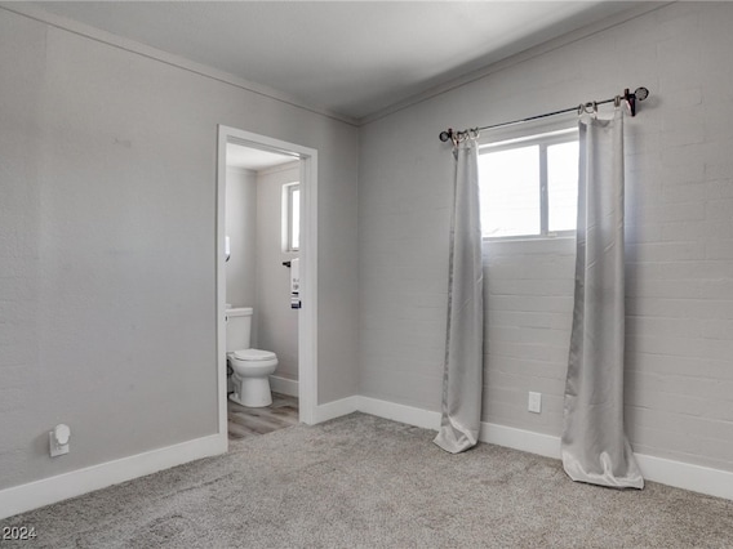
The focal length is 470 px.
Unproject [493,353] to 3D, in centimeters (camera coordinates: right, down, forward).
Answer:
(83, 52, 303)

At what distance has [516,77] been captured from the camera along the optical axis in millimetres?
2954

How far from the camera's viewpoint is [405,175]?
358 centimetres

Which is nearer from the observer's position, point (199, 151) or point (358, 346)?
point (199, 151)

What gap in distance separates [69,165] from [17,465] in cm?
148

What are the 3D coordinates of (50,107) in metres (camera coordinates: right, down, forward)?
(-1.58, -0.84, 2.38)

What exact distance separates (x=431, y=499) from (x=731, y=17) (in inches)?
107

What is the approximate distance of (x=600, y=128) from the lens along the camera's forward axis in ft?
8.24

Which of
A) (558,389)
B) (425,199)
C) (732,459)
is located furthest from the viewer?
(425,199)

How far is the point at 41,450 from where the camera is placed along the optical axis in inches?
91.5

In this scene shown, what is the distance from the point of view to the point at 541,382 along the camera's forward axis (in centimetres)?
282

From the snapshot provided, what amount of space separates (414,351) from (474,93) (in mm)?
1879

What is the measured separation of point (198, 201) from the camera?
9.61 feet

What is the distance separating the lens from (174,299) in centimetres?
282

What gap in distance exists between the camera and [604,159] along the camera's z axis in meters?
2.49

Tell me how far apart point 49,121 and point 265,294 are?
9.56 feet

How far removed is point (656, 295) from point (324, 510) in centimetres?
198

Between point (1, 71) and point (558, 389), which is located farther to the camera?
point (558, 389)

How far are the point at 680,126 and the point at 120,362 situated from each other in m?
3.19

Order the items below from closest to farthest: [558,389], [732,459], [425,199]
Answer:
1. [732,459]
2. [558,389]
3. [425,199]

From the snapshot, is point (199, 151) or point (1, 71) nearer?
point (1, 71)

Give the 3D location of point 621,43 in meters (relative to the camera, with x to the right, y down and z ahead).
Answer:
(1.38, -1.26, 2.51)

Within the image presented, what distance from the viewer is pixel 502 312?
3.00m
